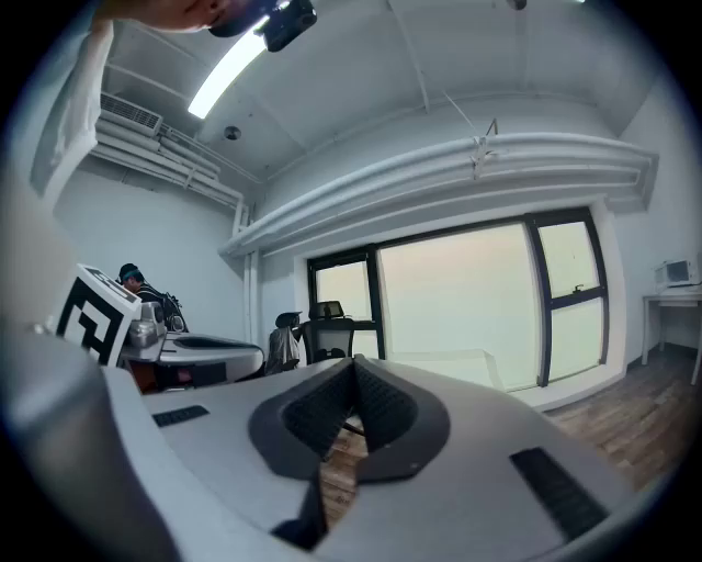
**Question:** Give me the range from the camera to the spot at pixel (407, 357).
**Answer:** Roughly 160 centimetres.

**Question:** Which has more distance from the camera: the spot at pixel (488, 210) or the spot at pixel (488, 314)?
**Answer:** The spot at pixel (488, 314).

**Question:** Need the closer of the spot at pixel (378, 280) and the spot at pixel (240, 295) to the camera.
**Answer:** The spot at pixel (378, 280).

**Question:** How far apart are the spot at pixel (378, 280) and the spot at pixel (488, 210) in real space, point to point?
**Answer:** Roughly 124 centimetres.

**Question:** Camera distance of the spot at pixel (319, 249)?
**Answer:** Roughly 188 centimetres.

